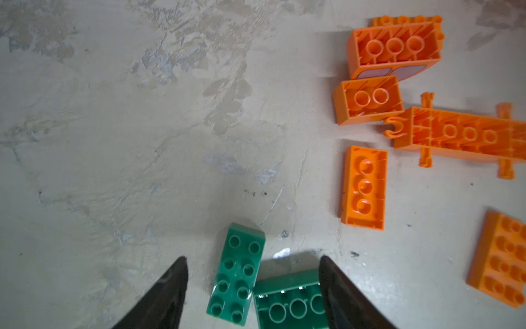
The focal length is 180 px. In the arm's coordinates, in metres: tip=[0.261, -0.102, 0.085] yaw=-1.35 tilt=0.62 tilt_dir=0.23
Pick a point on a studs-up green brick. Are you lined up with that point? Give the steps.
Studs-up green brick: at (236, 273)
Where the gripper would land, going straight down: (251, 237)
Error right in the picture: about -0.012 m
Error up in the picture: about -0.026 m
Picture right, in the arm's axes = (cos(yaw), sin(yaw)) = (cos(-1.35), sin(-1.35)) = (0.219, -0.976)
Picture up, in the arm's axes = (-sin(yaw), cos(yaw)) = (0.976, 0.219)
Move = error right * picture right + error up * picture up = -0.012 * (0.219, -0.976) + (-0.026) * (0.976, 0.219) = (-0.028, 0.006) m
New position = tip + move = (0.261, -0.102) + (-0.028, 0.006) = (0.233, -0.096) m
Distance to move = sqrt((-0.028)^2 + 0.006^2) = 0.029 m
Lined up (within 0.02 m)? 0.029 >= 0.02, so no
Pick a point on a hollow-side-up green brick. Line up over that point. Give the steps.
Hollow-side-up green brick: at (287, 306)
Where the gripper would land, going straight down: (251, 237)
Error right in the picture: about 0.027 m
Error up in the picture: about -0.047 m
Picture right, in the arm's axes = (cos(yaw), sin(yaw)) = (cos(-1.35), sin(-1.35)) = (0.219, -0.976)
Picture up, in the arm's axes = (-sin(yaw), cos(yaw)) = (0.976, 0.219)
Move = error right * picture right + error up * picture up = 0.027 * (0.219, -0.976) + (-0.047) * (0.976, 0.219) = (-0.040, -0.037) m
New position = tip + move = (0.261, -0.102) + (-0.040, -0.037) = (0.221, -0.139) m
Distance to move = sqrt((-0.040)^2 + (-0.037)^2) = 0.054 m
Lined up before the move (within 0.02 m)? 0.054 >= 0.02, so no
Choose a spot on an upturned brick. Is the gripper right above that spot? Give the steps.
Upturned brick: at (364, 188)
Where the gripper would land, going straight down: (251, 237)
Error right in the picture: about 0.100 m
Error up in the picture: about 0.036 m
Picture right, in the arm's axes = (cos(yaw), sin(yaw)) = (cos(-1.35), sin(-1.35)) = (0.219, -0.976)
Picture up, in the arm's axes = (-sin(yaw), cos(yaw)) = (0.976, 0.219)
Move = error right * picture right + error up * picture up = 0.100 * (0.219, -0.976) + 0.036 * (0.976, 0.219) = (0.057, -0.090) m
New position = tip + move = (0.261, -0.102) + (0.057, -0.090) = (0.318, -0.192) m
Distance to move = sqrt(0.057^2 + (-0.090)^2) = 0.107 m
Lined up (within 0.02 m)? 0.107 >= 0.02, so no
